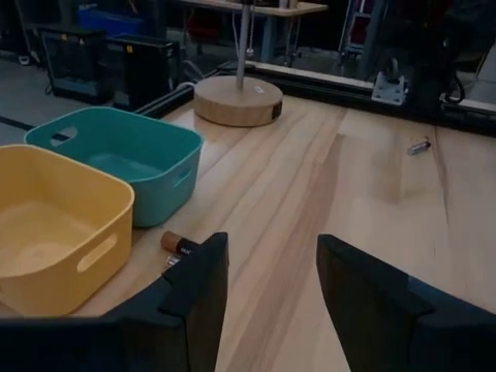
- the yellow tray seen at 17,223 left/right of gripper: left
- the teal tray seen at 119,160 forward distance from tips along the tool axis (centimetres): 28
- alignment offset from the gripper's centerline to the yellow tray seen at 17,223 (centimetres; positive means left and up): [21, -7]
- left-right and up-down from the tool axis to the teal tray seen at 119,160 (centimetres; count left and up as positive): [15, -5]
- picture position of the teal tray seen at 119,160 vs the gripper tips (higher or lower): higher
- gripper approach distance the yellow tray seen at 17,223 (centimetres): 17
